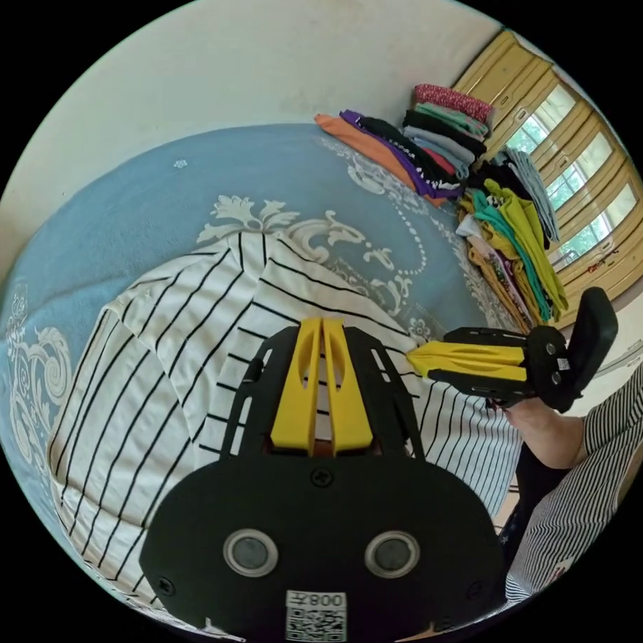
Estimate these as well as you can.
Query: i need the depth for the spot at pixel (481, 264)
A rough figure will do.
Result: 59 cm.
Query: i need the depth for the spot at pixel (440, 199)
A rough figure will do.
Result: 67 cm.
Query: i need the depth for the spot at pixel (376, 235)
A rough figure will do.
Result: 45 cm.
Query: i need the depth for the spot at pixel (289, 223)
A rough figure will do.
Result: 36 cm.
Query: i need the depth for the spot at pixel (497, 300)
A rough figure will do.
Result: 58 cm.
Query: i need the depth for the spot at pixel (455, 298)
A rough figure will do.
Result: 47 cm.
